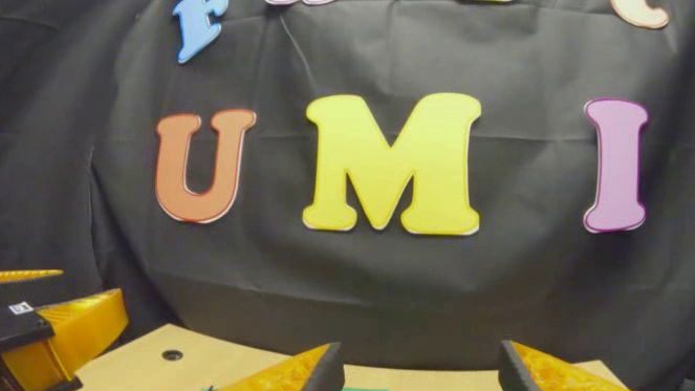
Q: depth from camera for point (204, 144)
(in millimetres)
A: About 766 mm from the camera.
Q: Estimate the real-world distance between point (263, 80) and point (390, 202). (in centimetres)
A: Looks like 45.0 cm.
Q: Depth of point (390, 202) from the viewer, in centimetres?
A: Roughly 64.6 cm from the viewpoint.
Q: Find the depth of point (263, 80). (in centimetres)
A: Roughly 75.0 cm from the viewpoint.
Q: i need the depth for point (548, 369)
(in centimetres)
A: Looks like 9.4 cm.
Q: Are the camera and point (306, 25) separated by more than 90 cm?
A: No.
